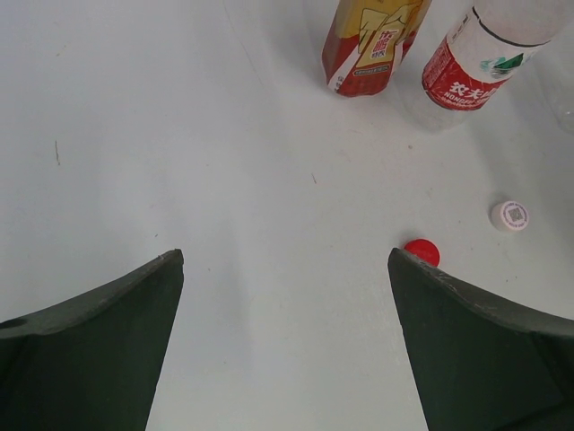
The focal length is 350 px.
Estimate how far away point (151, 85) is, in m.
0.344
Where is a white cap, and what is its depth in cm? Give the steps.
Pixel: (508, 215)
Edge pixels: (491, 216), (528, 216)
Size in pixels = 528 - 491 = 37 px
Real size ~ 3.4 cm
Depth = focal length * real size / size in pixels = 350 * 3.4 / 37 = 32.2 cm
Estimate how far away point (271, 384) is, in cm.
28.2
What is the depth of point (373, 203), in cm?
33.0
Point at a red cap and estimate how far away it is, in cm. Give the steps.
Pixel: (423, 249)
Edge pixels: (411, 241), (440, 258)
Size in pixels = sqrt((440 - 411)**2 + (258 - 241)**2) = 34 px
Real size ~ 2.9 cm
Depth = focal length * real size / size in pixels = 350 * 2.9 / 34 = 29.9 cm
